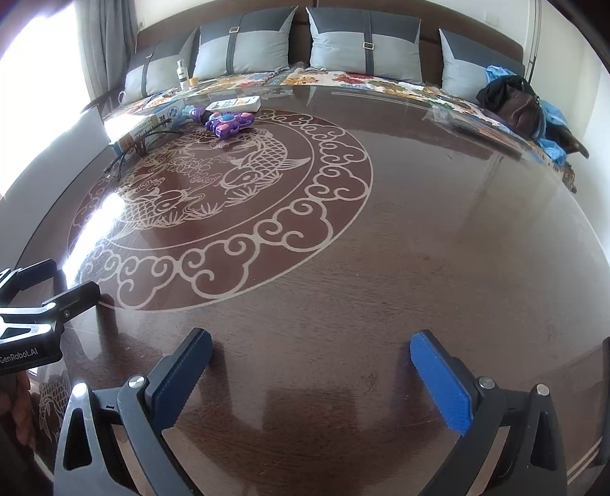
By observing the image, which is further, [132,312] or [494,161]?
[494,161]

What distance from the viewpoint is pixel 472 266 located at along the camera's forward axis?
0.138 meters

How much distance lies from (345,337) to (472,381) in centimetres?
6.8

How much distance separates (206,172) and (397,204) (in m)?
0.177

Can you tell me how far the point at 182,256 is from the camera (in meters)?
0.147

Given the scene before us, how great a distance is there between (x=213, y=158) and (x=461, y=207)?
0.818ft

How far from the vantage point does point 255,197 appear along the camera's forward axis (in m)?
0.182

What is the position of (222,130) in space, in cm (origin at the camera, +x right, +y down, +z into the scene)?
(-9.6, -13.9, 24.2)

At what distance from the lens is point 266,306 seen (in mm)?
125

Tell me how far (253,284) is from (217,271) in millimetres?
26

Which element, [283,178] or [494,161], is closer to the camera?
[283,178]

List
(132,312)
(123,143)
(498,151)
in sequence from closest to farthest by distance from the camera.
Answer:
(132,312) → (123,143) → (498,151)

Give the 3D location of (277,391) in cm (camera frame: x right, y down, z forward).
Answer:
(-1.3, 6.7, 9.6)

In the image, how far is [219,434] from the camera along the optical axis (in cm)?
8.1

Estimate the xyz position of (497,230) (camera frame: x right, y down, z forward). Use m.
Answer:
(0.171, -0.019, 0.160)

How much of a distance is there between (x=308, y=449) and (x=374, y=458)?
0.104 feet

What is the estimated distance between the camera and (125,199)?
0.644 ft

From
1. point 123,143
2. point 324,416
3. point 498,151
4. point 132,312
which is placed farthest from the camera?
point 498,151

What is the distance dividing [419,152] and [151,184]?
298 millimetres

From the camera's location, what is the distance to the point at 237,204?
0.583 feet

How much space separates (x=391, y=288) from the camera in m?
0.130

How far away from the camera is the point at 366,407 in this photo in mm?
90

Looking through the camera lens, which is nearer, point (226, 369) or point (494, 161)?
point (226, 369)
